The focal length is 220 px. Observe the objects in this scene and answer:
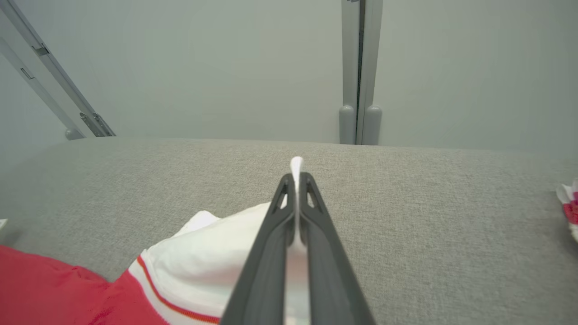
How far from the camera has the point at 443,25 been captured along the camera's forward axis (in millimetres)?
421

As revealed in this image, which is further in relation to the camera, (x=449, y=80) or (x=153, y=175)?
(x=449, y=80)

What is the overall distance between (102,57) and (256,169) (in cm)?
76.6

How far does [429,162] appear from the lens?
233mm

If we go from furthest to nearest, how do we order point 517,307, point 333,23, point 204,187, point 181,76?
point 181,76 → point 333,23 → point 204,187 → point 517,307

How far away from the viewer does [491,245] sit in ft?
0.506

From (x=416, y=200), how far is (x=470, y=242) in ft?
0.158

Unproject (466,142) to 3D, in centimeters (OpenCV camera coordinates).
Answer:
(45.0, -5.0, 55.7)

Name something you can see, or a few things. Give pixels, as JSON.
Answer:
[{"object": "white sleeve", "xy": [216, 266]}]

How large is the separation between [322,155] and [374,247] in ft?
0.421

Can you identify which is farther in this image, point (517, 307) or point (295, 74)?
point (295, 74)

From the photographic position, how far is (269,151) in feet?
0.941

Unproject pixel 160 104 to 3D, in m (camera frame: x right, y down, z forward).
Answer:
(-0.434, -0.196, 0.745)

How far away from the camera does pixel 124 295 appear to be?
14.6cm

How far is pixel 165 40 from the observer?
1.937 ft

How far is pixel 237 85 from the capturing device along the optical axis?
62.5 centimetres

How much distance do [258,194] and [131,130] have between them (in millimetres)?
895

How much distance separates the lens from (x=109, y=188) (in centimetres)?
26.7
